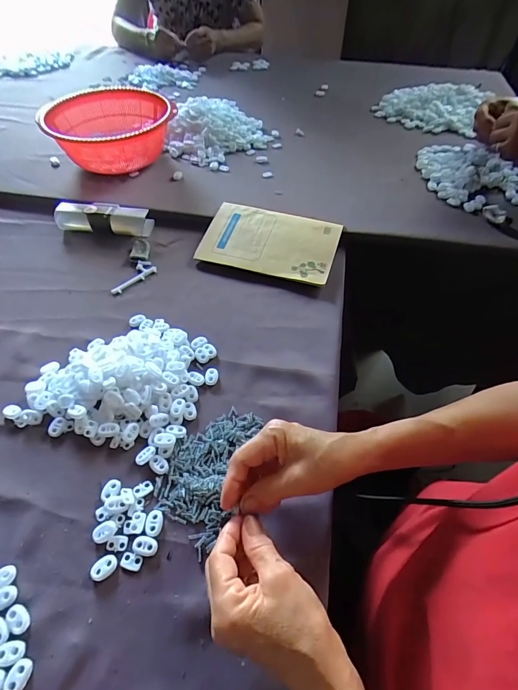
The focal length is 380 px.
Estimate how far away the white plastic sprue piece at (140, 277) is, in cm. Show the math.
Edge pixels: (110, 292), (155, 265)
True size: about 7.8 cm
Size in pixels = sqrt((155 - 110)^2 + (292 - 265)^2) = 52 px
Distance from the camera = focal length * true size / size in pixels = 380 * 7.8 / 52 = 57.0 cm
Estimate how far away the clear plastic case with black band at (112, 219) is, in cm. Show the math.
Edge pixels: (53, 214), (154, 223)
True size: about 16.8 cm
Size in pixels = sqrt((154 - 53)^2 + (223 - 214)^2) = 101 px
Distance from the camera = focal length * true size / size in pixels = 380 * 16.8 / 101 = 63.2 cm
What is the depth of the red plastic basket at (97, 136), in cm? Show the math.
Edge pixels: (35, 120), (176, 113)
True size: about 27.8 cm
Size in pixels = sqrt((176 - 35)^2 + (120 - 113)^2) = 141 px
Distance from the camera = focal length * true size / size in pixels = 380 * 27.8 / 141 = 74.9 cm
